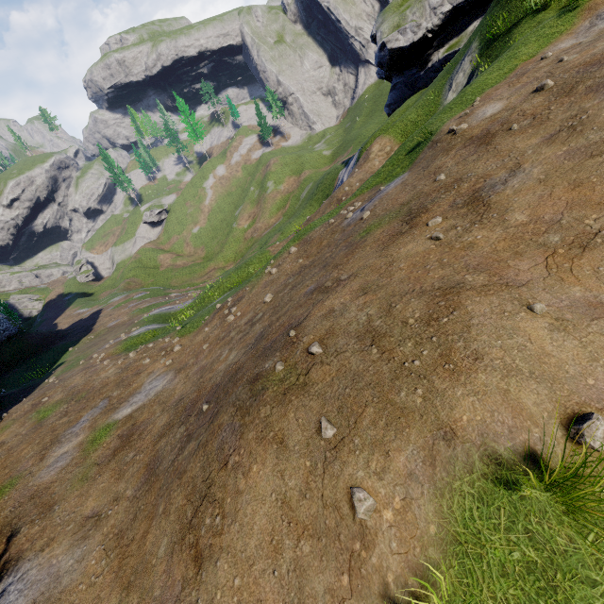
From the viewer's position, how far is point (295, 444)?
11.9 ft

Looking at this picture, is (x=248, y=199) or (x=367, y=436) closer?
(x=367, y=436)

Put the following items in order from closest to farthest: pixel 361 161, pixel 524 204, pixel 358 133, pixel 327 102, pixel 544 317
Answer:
pixel 544 317 < pixel 524 204 < pixel 361 161 < pixel 358 133 < pixel 327 102

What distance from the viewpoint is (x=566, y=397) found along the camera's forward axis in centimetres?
284

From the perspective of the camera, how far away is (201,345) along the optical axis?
10.4 meters

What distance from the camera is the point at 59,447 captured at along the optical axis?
360 inches

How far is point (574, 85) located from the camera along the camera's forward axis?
683 centimetres

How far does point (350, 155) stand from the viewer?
156ft

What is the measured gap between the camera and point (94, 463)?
7.71 metres

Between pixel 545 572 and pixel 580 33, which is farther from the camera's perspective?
pixel 580 33

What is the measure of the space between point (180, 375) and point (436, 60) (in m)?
29.2

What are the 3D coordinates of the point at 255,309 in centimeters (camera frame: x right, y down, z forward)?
(-146, 22, 945)

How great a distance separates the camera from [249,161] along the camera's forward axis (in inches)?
2943

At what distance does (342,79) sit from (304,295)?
85739mm

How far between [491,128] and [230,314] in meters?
9.48

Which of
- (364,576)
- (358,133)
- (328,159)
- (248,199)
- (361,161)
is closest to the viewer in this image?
(364,576)

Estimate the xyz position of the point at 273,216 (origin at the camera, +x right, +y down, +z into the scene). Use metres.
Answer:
(-5.46, -16.20, 57.28)

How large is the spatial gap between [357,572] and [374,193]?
10407 mm

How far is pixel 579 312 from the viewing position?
11.0 ft

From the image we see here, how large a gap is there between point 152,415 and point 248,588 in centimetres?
612

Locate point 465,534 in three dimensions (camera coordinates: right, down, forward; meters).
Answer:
(1.42, 2.01, 2.62)

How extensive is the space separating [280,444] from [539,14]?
64.4 feet

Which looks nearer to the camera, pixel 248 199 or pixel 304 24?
pixel 248 199
